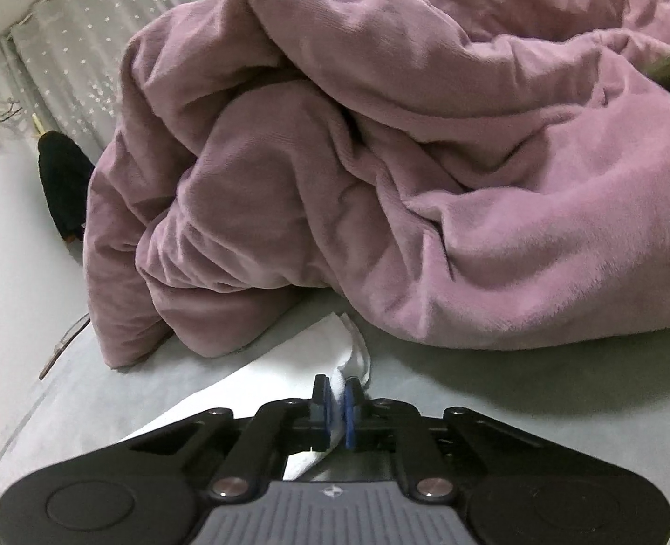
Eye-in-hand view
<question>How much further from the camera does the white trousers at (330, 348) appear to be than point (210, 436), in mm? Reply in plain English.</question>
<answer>The white trousers at (330, 348) is more remote from the camera than point (210, 436) by 127 mm.</answer>
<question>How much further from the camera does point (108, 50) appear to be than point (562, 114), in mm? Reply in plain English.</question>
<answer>Point (108, 50) is more remote from the camera than point (562, 114) by 1495 mm.</answer>
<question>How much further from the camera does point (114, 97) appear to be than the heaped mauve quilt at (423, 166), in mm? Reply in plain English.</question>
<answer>Point (114, 97) is more remote from the camera than the heaped mauve quilt at (423, 166) by 1617 mm.</answer>
